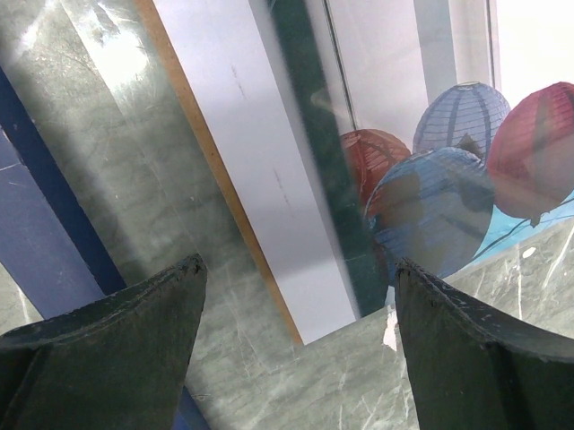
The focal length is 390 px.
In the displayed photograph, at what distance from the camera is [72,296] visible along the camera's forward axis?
0.420 ft

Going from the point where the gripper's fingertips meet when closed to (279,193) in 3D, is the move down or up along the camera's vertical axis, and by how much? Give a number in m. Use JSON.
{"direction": "up", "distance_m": 0.027}

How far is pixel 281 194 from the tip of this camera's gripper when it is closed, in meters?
0.03

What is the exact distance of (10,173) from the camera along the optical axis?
0.11 m

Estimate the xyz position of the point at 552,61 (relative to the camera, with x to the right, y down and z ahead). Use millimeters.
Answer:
(110, -64, 151)

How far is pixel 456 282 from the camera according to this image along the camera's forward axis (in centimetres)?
19.4

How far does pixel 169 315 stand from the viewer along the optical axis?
0.11 metres

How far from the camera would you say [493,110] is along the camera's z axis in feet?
0.51

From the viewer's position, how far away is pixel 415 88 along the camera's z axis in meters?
0.14

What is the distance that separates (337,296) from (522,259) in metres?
0.11

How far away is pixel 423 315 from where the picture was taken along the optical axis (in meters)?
0.10

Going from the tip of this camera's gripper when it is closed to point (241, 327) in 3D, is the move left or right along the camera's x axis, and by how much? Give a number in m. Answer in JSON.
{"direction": "left", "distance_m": 0.024}

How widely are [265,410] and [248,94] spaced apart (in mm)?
155

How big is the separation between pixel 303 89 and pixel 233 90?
24 millimetres

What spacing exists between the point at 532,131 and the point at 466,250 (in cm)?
6.2

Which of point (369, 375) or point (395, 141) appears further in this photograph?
point (369, 375)

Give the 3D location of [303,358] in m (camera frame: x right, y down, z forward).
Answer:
(0.009, 0.071, 0.189)

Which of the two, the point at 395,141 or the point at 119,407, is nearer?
the point at 119,407

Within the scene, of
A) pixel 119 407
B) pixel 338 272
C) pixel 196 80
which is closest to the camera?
pixel 119 407

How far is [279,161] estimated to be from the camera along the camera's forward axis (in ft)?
0.47

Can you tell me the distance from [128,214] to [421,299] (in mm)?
103

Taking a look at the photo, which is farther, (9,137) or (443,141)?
(443,141)

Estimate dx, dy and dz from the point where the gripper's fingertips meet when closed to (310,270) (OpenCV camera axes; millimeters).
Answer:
(6, 6, 19)

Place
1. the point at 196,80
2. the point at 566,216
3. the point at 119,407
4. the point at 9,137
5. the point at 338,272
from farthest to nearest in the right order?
the point at 566,216 > the point at 338,272 > the point at 196,80 > the point at 9,137 > the point at 119,407

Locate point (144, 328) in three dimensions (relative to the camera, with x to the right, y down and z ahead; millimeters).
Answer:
(-35, 28, 98)

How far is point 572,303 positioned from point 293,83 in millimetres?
223

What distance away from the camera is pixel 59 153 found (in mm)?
128
